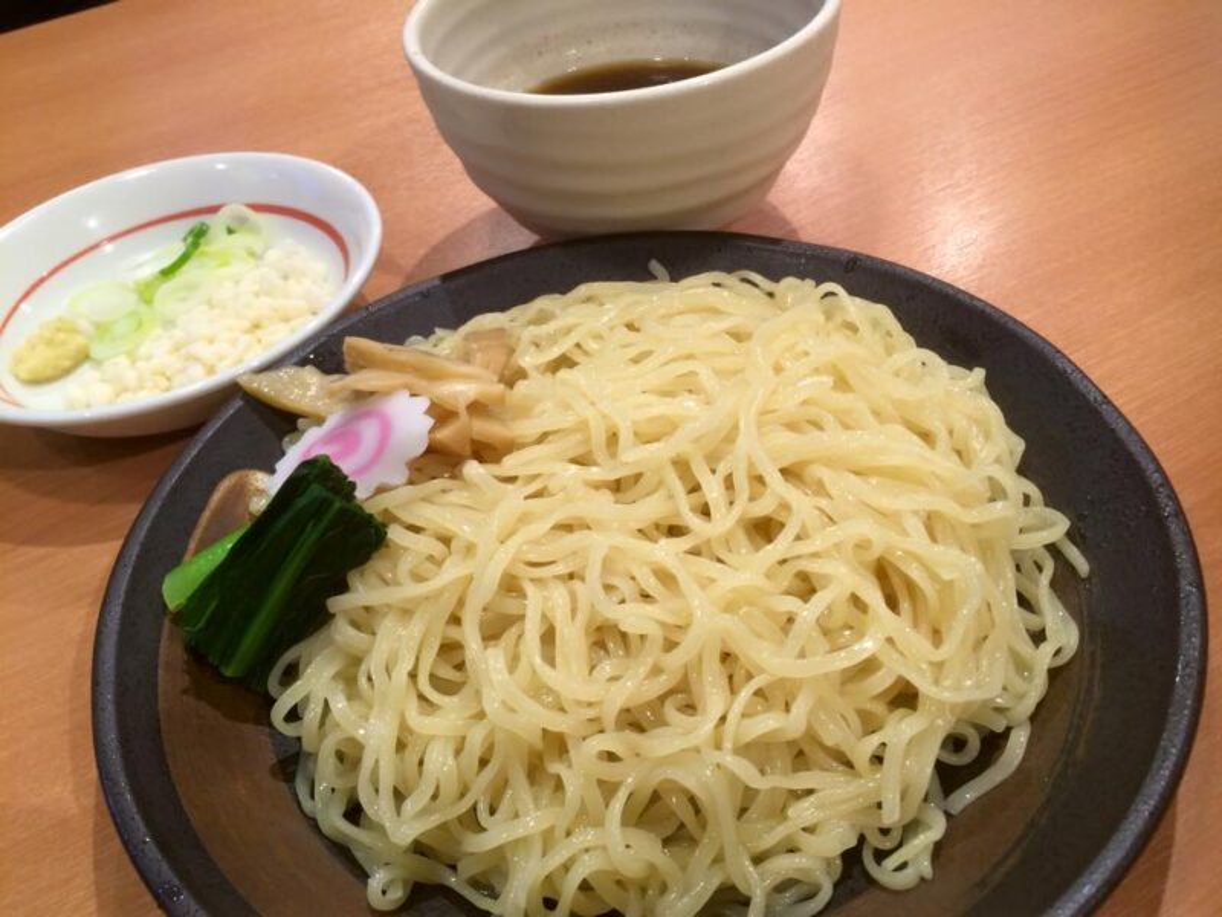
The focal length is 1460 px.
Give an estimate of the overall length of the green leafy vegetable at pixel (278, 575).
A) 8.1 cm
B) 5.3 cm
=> B
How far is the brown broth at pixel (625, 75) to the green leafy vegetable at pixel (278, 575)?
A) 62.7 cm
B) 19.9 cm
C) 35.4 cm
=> B
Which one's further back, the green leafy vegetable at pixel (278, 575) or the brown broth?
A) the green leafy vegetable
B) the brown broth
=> B
